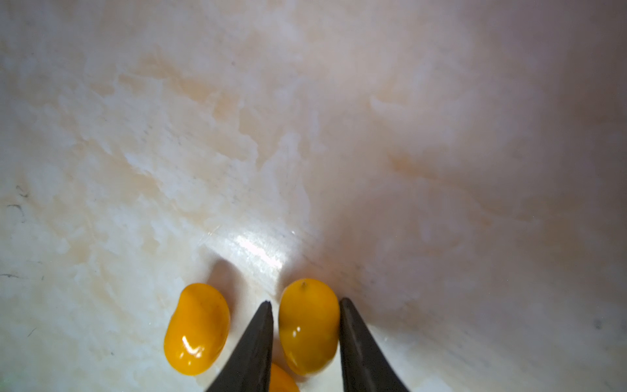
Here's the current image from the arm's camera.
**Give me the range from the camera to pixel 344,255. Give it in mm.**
95 mm from the camera.

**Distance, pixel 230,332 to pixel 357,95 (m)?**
Roughly 0.121 m in a straight line.

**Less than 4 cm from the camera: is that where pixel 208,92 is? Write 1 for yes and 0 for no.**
0

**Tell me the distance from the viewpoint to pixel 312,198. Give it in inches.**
Pixel 312,198 sits about 3.7 in away.

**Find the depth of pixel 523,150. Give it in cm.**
Its depth is about 7.6 cm.

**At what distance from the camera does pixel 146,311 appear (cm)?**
It's 12.3 cm away.

